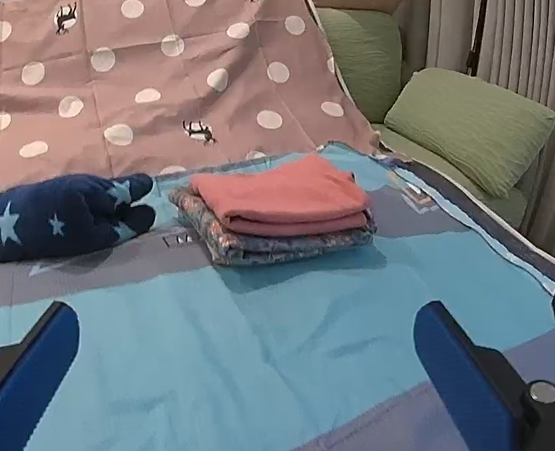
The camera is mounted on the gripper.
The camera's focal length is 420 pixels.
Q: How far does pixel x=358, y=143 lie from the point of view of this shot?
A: I'd say 1.052 m.
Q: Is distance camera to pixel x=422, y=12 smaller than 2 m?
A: Yes.
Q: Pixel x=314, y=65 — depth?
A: I'd estimate 1.203 m.
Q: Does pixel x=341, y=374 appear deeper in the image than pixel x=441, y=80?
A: No.
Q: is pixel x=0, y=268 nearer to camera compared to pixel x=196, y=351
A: No.
